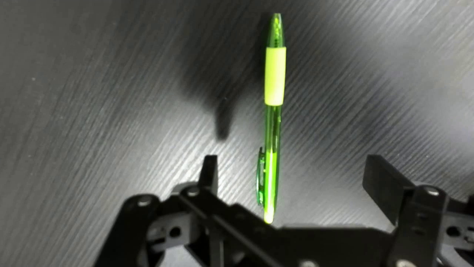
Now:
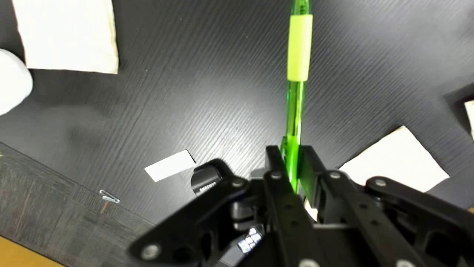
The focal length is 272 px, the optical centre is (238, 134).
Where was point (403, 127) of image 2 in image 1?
hidden
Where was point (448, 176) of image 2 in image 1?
out of view
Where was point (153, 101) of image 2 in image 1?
[12, 204]
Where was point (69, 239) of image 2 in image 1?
out of view
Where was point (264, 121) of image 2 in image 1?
hidden
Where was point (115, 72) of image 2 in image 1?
out of view
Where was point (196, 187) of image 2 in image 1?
out of view
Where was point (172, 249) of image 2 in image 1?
on the gripper
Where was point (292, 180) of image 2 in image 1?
moved
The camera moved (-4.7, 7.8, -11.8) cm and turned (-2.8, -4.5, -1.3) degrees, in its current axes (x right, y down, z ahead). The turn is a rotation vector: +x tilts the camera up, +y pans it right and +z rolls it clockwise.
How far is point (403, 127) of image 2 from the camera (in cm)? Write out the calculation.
Same point in image 1: hidden, so can't triangulate
Depth by eye: about 31.8 cm
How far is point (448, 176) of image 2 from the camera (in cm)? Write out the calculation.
Same point in image 1: out of view, so can't triangulate
Depth by eye: about 34.2 cm
